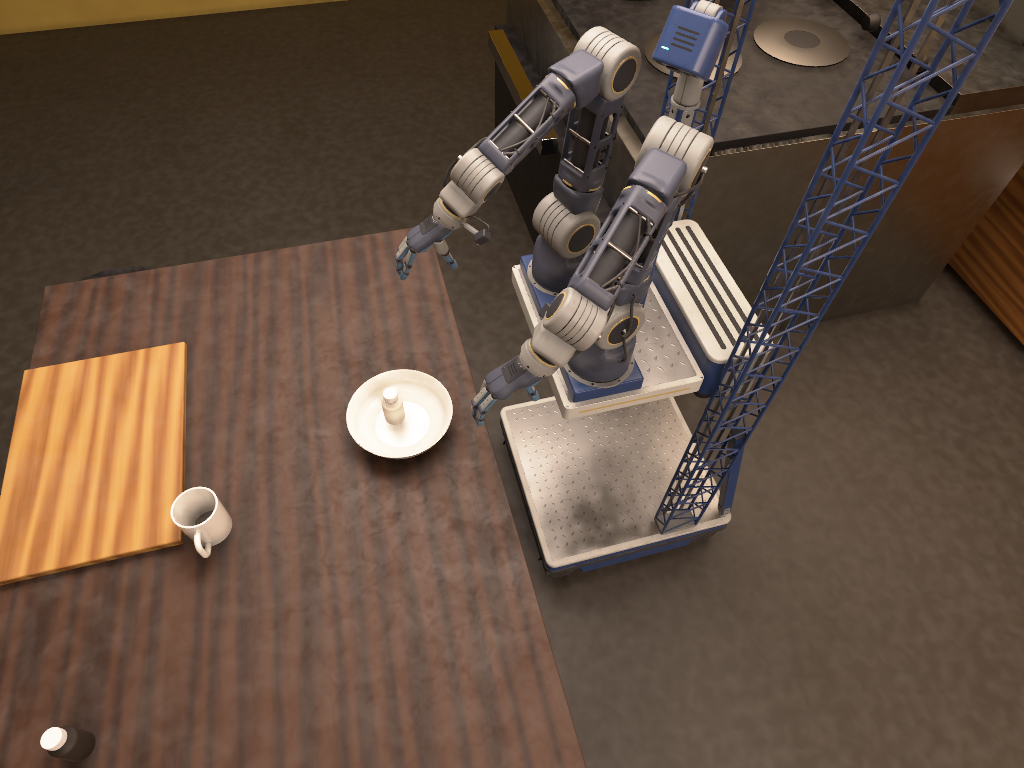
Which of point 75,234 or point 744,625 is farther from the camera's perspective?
point 75,234

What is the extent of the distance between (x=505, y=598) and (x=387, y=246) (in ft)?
3.209

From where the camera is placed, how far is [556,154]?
238.3cm

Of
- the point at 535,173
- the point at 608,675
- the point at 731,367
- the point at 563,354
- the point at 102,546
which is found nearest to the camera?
the point at 563,354

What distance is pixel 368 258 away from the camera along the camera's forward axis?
1726 mm

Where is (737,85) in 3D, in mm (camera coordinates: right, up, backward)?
(713, 944, -2104)

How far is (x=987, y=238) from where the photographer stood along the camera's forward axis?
9.089ft

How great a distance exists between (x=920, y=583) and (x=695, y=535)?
77.5 centimetres

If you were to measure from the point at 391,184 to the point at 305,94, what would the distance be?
3.160 feet

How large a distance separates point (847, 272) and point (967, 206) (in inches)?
68.39

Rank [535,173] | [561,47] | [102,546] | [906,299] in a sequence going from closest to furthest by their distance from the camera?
1. [102,546]
2. [561,47]
3. [535,173]
4. [906,299]

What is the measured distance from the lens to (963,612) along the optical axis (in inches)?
83.78

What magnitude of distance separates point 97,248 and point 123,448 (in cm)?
209.0

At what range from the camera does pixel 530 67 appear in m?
2.662

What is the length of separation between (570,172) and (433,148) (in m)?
2.328

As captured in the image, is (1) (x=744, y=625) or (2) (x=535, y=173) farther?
(2) (x=535, y=173)

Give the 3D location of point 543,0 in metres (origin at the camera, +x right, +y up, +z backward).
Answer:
(0.117, 1.422, -2.467)

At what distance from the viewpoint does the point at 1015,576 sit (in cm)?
220.2

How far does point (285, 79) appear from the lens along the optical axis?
3.837 meters

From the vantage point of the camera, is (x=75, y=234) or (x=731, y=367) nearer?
(x=731, y=367)

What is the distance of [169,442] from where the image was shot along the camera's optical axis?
137.3 cm

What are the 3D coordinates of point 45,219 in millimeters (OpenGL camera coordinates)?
(-2174, 766, -3100)

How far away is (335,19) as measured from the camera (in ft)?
13.962
